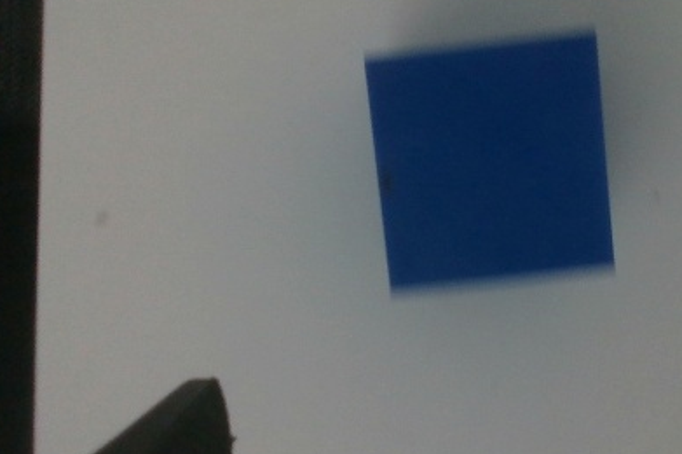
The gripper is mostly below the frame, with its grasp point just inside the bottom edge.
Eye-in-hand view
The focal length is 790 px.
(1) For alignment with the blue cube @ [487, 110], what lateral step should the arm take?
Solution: right 0.4 cm
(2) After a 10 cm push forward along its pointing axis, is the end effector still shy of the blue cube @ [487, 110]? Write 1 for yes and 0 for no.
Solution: 0
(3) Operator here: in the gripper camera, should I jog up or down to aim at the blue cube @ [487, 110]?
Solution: up
